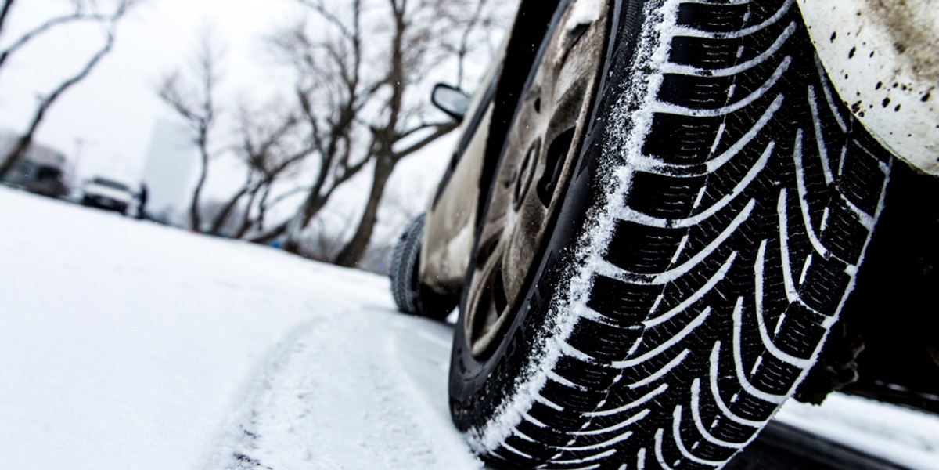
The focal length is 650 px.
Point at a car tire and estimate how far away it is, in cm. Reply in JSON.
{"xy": [411, 280], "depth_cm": 386.5}
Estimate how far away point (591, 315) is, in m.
1.88
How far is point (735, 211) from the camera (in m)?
1.85
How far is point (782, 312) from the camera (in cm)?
187.3
